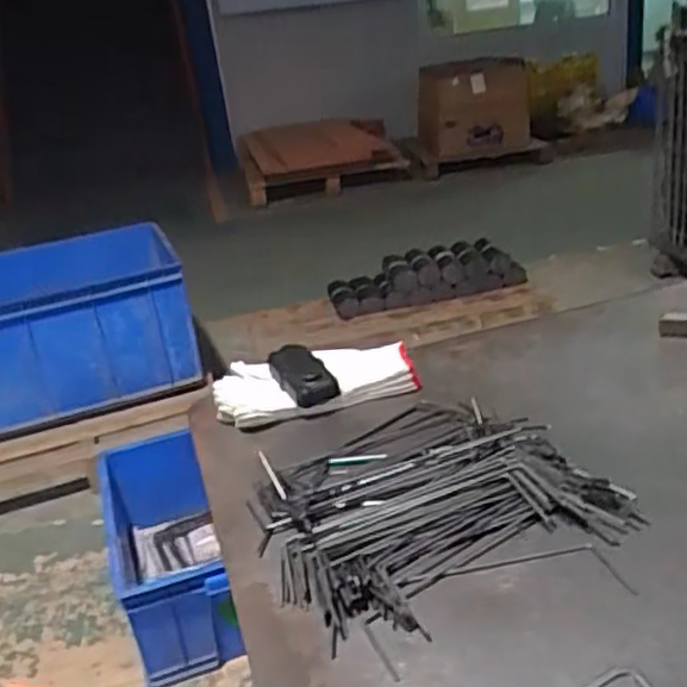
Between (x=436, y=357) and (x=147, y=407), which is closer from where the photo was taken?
(x=436, y=357)

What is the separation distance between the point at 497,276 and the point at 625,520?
197.6cm

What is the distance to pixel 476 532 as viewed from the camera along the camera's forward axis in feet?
1.986

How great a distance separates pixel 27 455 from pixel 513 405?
64.86 inches

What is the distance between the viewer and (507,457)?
2.147 feet

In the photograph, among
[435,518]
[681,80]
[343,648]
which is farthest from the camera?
[681,80]

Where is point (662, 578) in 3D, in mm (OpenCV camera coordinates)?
(220, 162, 540)

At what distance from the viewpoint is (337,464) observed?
722 mm

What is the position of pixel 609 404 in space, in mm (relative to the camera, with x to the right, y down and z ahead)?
(256, 59, 757)

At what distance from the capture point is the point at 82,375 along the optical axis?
231.5 centimetres

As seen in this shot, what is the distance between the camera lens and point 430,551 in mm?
592

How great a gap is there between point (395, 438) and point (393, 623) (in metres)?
0.241

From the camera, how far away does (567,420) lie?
0.715 metres

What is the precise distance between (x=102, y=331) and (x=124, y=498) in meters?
0.590

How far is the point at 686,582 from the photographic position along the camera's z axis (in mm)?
531

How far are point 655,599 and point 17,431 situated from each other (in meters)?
1.893

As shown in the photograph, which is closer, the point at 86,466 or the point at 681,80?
the point at 86,466

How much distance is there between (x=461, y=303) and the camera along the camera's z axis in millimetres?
2497

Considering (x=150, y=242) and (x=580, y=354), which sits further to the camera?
(x=150, y=242)

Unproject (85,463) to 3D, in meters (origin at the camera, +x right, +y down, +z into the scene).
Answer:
(-0.668, 0.311, 2.020)

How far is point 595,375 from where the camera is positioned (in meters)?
0.827

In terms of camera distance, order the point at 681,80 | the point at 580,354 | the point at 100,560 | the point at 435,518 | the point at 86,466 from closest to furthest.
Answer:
1. the point at 435,518
2. the point at 580,354
3. the point at 100,560
4. the point at 86,466
5. the point at 681,80

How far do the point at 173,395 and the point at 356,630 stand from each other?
1689 millimetres
